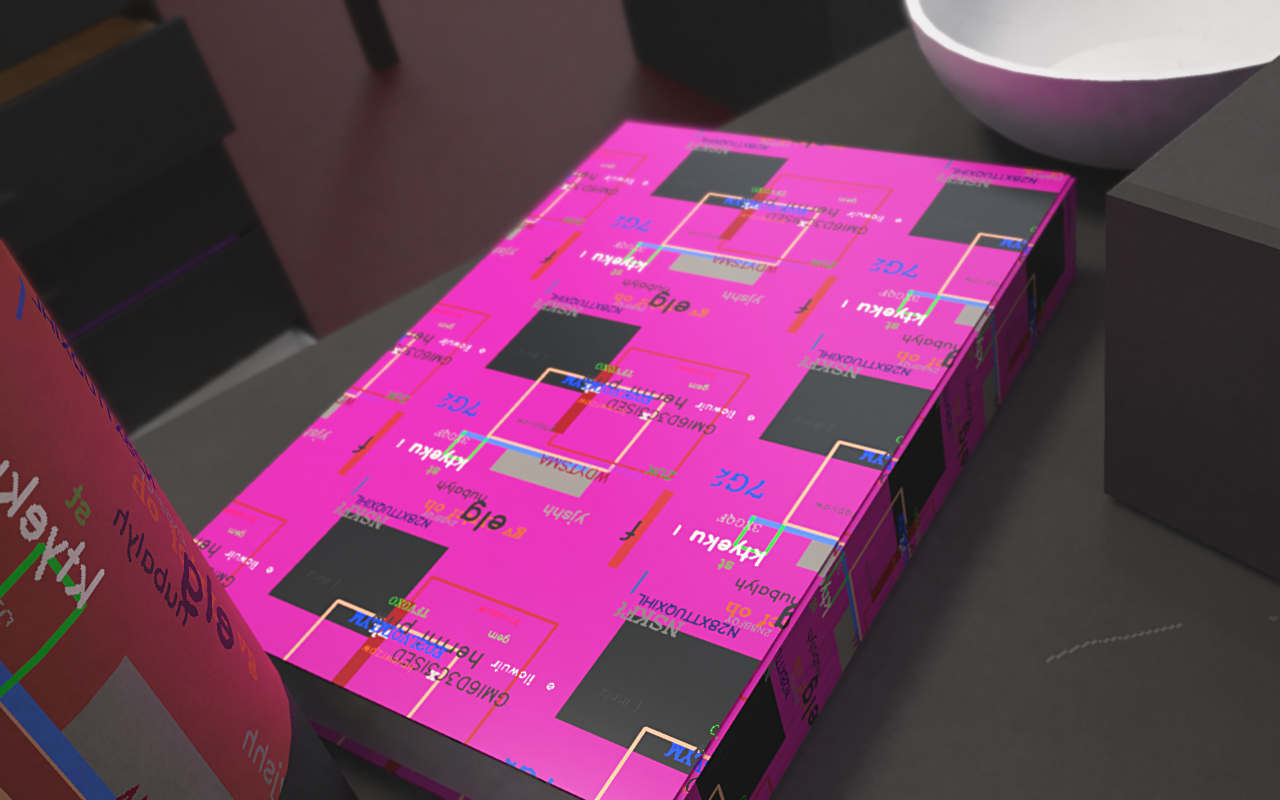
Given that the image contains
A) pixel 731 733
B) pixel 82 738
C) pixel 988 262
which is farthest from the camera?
pixel 988 262

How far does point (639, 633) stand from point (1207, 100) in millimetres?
176

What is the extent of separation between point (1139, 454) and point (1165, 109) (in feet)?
0.304

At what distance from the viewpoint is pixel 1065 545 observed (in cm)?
25.1

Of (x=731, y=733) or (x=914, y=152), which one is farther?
(x=914, y=152)

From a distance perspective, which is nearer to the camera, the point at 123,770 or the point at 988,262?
the point at 123,770

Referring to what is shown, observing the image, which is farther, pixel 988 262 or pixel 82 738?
pixel 988 262

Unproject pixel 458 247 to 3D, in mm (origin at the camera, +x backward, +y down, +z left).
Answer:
(-1993, -231, 275)

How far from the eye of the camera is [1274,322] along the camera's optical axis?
0.659ft

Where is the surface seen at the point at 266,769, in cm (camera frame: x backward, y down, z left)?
(-19.4, 5.5, 5.5)

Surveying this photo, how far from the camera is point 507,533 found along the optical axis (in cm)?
24.7

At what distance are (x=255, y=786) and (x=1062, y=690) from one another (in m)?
0.134

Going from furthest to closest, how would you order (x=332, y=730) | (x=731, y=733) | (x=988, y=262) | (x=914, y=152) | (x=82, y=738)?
(x=914, y=152)
(x=988, y=262)
(x=332, y=730)
(x=731, y=733)
(x=82, y=738)

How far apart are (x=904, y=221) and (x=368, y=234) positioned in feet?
6.128

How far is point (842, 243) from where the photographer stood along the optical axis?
0.964 ft

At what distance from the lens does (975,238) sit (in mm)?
284

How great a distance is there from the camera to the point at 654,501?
24.5cm

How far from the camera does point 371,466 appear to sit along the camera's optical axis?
10.68 inches

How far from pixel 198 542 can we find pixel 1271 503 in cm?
20.1

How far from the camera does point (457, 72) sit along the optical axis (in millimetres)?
2469

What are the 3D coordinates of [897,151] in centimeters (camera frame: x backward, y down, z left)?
(-36.9, -7.0, -7.2)

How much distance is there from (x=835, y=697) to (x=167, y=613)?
4.67 inches

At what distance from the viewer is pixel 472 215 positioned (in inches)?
80.96
